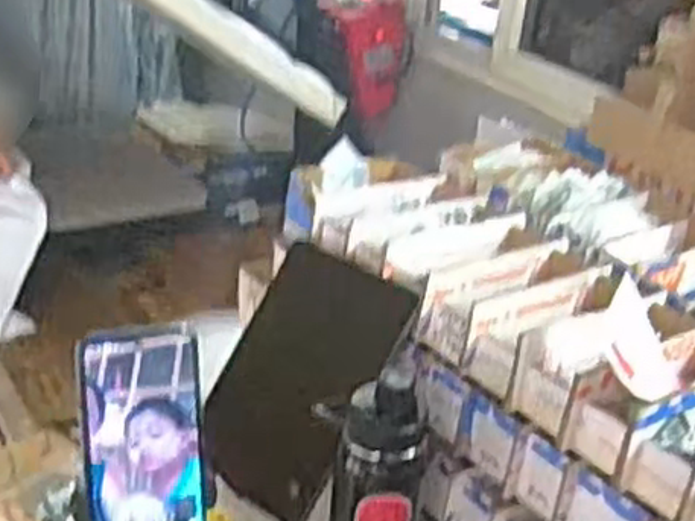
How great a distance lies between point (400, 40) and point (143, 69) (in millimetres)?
762

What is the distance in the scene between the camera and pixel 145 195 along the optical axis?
1675mm

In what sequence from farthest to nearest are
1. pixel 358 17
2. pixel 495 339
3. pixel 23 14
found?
pixel 23 14, pixel 358 17, pixel 495 339

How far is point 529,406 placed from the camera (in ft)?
2.781

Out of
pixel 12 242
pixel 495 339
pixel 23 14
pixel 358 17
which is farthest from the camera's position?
pixel 23 14

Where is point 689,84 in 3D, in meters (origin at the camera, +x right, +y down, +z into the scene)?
(0.405, -0.209, 1.190)

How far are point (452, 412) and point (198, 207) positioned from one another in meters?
0.811

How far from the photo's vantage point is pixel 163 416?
26.31 inches

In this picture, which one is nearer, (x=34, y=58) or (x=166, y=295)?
(x=166, y=295)

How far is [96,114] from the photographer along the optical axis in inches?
96.69

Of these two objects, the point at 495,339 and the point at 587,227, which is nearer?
the point at 495,339

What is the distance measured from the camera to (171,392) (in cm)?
66.8

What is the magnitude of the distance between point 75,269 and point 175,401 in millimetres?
933

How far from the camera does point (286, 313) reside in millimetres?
1034

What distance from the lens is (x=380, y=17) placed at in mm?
1903

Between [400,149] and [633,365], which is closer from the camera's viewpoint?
[633,365]

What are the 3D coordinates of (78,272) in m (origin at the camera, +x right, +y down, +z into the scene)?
(-0.404, 0.018, 1.554)

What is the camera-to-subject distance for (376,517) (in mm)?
857

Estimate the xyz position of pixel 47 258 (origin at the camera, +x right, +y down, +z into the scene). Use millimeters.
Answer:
(-445, -2, 1539)

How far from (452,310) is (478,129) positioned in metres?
0.913

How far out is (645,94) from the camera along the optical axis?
3.905 ft

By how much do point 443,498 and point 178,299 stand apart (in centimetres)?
75.0

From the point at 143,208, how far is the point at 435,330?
0.804m
